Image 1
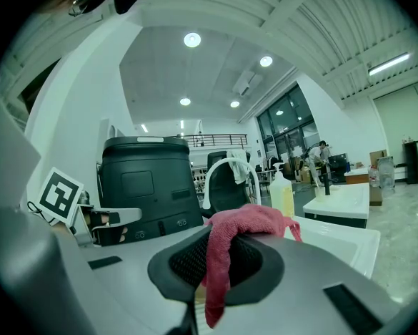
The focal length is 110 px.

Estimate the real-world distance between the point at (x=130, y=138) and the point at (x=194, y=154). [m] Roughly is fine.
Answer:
5.1 meters
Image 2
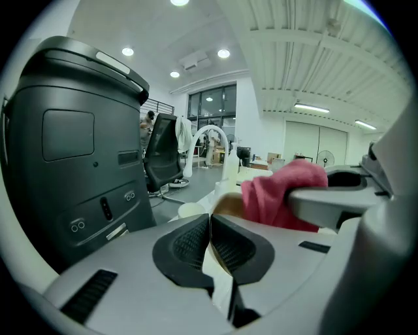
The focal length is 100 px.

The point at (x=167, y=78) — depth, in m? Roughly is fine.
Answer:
4.4 meters
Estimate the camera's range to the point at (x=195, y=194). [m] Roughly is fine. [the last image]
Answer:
1.7 meters
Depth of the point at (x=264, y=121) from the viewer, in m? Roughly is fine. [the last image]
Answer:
4.2 meters
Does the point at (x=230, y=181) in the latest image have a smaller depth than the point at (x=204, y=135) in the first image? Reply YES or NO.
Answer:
YES
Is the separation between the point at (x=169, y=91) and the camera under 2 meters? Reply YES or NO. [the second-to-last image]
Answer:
NO
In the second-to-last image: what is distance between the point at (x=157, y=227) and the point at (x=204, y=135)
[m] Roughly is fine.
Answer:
5.8 meters
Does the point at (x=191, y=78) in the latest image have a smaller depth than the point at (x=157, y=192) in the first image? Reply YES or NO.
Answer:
NO
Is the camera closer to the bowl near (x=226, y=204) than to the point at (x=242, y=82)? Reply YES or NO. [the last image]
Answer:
YES
